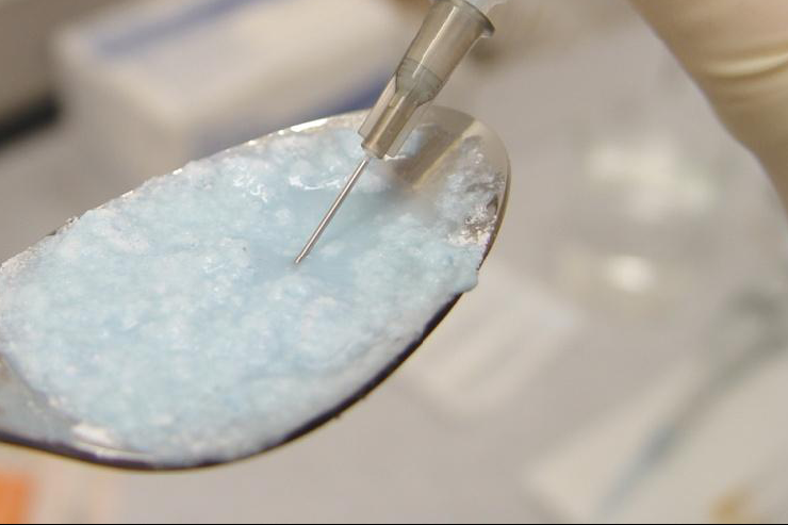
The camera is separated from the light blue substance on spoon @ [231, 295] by 158 mm.
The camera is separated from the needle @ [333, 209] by 164 mm.
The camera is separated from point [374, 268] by 161 mm.
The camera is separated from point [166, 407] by 150 mm.
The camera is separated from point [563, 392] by 237 mm.
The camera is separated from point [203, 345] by 155 mm.
